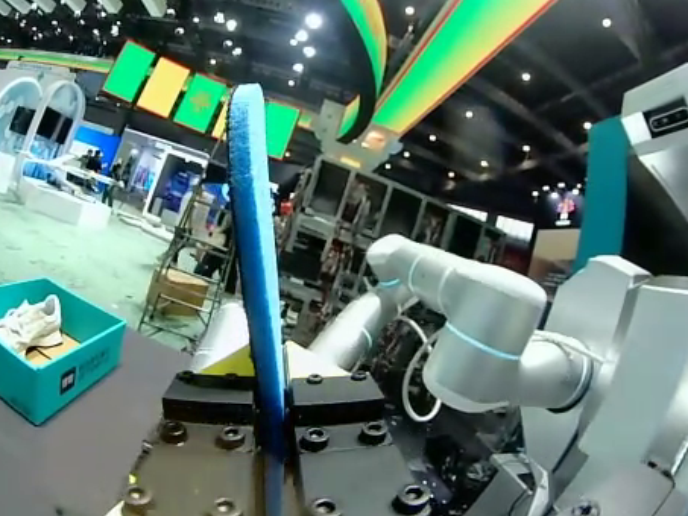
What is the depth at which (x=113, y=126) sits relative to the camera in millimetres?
5532

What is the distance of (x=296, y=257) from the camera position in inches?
94.40

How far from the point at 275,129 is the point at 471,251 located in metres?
5.276

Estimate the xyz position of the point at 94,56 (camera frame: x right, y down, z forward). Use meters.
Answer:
(-5.981, -4.947, 4.960)

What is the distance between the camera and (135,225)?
5806 millimetres

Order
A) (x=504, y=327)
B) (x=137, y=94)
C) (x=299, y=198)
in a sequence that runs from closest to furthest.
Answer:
(x=504, y=327) → (x=299, y=198) → (x=137, y=94)

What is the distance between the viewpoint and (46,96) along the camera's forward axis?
345.1 centimetres

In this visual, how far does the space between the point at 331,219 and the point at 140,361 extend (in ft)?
5.877

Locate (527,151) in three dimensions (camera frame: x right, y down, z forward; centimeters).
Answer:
(411.7, -215.8, 592.6)

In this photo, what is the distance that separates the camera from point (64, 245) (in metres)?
3.155

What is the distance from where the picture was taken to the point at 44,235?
9.931ft

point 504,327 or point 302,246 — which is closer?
point 504,327

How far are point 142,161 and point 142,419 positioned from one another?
7.114 m

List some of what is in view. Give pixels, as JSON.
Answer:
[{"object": "shoebox", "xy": [32, 358]}, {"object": "insole", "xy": [257, 273]}]

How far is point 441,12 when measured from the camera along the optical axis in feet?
11.468

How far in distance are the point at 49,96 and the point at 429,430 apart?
7746 mm

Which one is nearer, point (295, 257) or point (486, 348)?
point (486, 348)

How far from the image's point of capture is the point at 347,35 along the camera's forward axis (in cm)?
453.0
